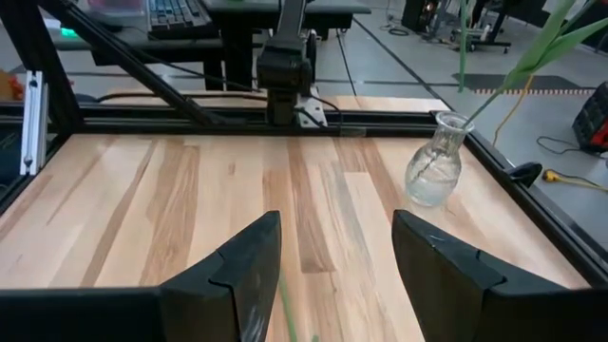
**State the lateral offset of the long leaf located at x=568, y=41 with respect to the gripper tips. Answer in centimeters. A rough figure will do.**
right 25 cm

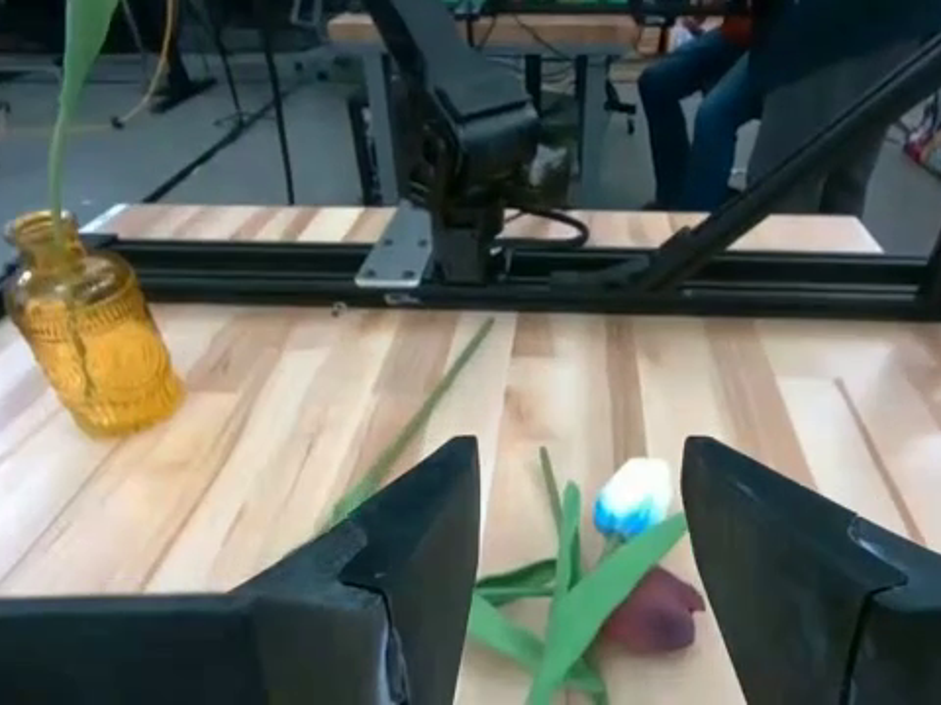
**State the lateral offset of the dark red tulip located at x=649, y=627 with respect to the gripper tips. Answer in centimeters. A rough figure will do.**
right 4 cm

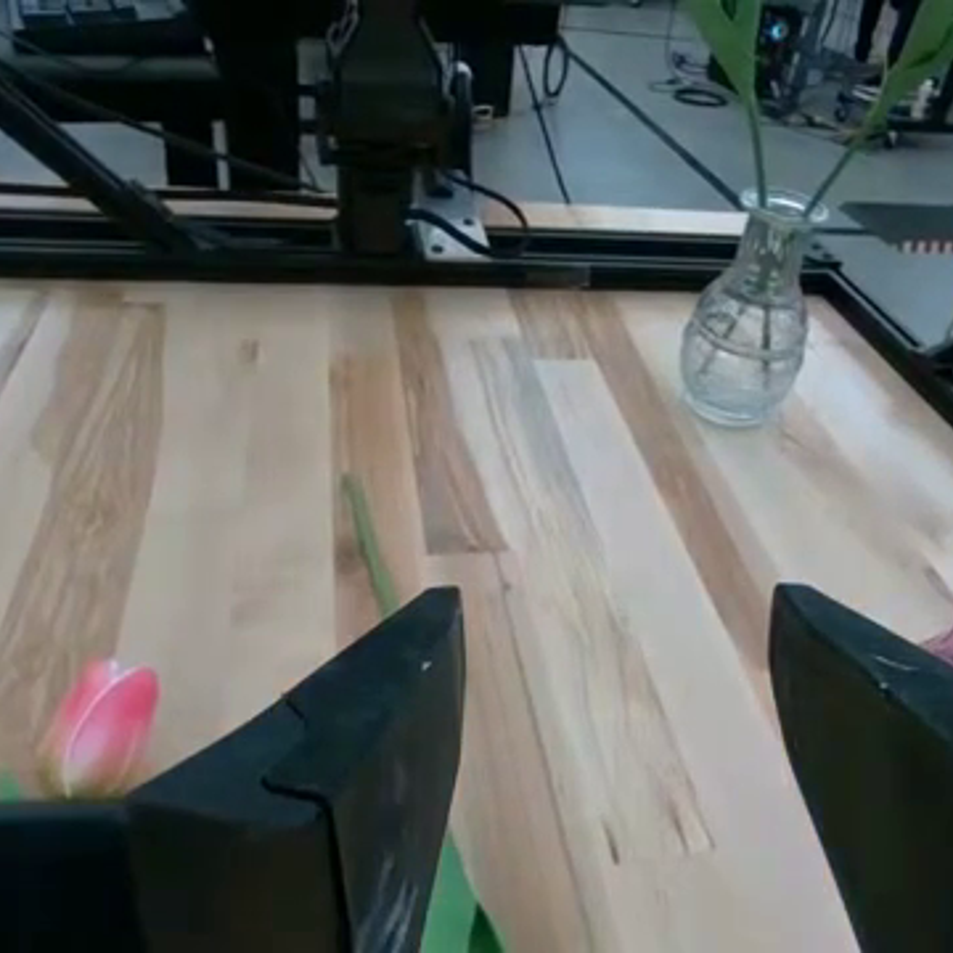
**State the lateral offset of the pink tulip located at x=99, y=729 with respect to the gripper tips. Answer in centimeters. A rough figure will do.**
left 16 cm

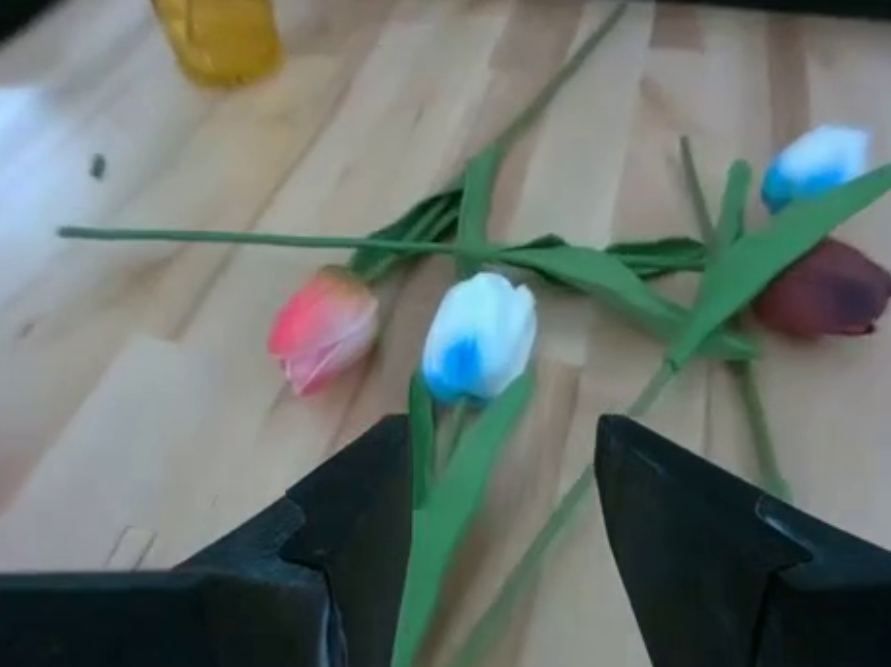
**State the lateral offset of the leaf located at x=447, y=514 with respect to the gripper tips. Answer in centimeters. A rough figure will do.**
left 1 cm

